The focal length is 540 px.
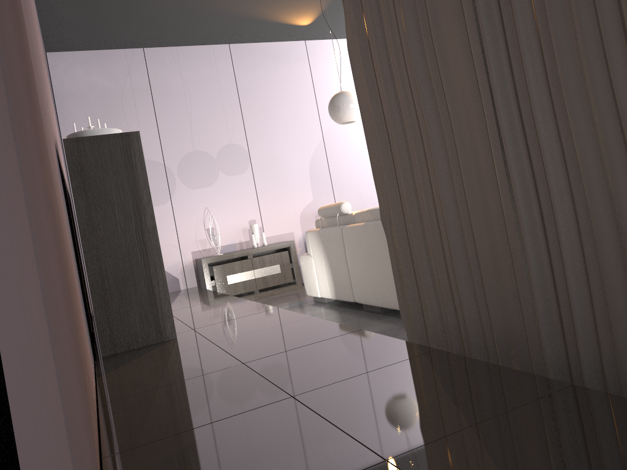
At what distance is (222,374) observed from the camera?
6.18 feet

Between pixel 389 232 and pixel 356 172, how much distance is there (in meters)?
4.90

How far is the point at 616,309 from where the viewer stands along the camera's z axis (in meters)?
1.27

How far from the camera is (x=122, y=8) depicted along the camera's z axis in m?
5.03

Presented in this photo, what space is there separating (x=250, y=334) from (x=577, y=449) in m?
1.73

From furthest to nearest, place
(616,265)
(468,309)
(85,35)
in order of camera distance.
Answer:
(85,35) → (468,309) → (616,265)

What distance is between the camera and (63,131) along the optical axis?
572cm

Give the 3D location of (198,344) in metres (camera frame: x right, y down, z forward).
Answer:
(-0.53, 0.63, 2.50)

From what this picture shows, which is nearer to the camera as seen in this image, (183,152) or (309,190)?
(183,152)

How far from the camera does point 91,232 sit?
104 inches

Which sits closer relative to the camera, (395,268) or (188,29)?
(395,268)

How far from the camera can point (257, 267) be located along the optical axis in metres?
5.96

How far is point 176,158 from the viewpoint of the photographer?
615 centimetres

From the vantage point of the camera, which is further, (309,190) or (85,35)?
(309,190)

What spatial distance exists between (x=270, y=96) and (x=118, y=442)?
561cm

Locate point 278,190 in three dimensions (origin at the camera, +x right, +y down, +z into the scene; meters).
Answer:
(-0.42, -0.22, 6.59)

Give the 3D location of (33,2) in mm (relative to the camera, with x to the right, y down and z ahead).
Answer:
(-2095, -1546, 4066)

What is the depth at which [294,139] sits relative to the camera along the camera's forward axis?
673 centimetres

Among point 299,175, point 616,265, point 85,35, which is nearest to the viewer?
point 616,265

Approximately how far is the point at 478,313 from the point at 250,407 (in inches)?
31.1

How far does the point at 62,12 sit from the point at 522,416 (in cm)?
512

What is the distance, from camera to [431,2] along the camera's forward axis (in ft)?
5.53

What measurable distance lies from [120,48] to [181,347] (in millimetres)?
4518
